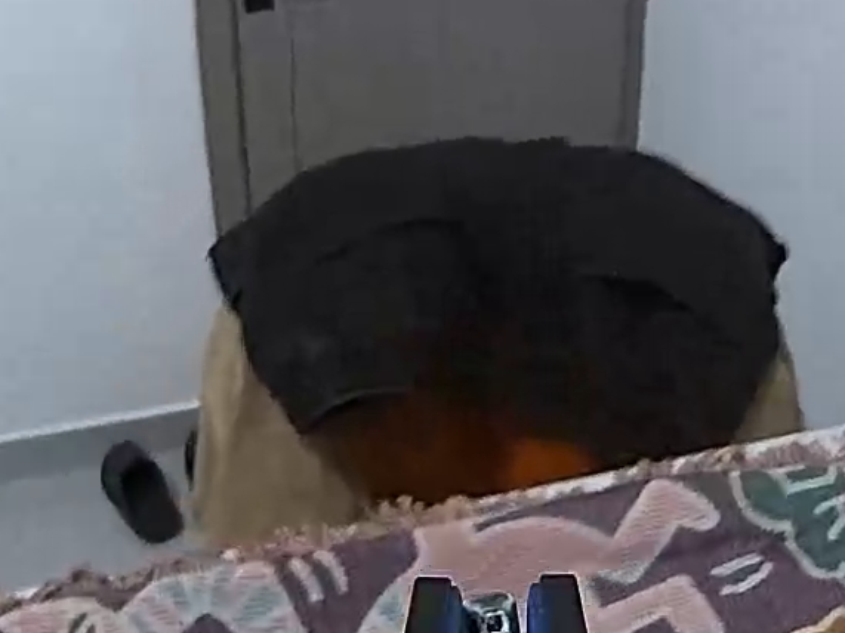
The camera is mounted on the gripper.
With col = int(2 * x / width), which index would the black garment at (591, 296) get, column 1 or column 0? column 1
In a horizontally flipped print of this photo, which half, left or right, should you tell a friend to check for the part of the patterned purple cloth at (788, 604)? left
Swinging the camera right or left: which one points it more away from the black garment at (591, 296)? left
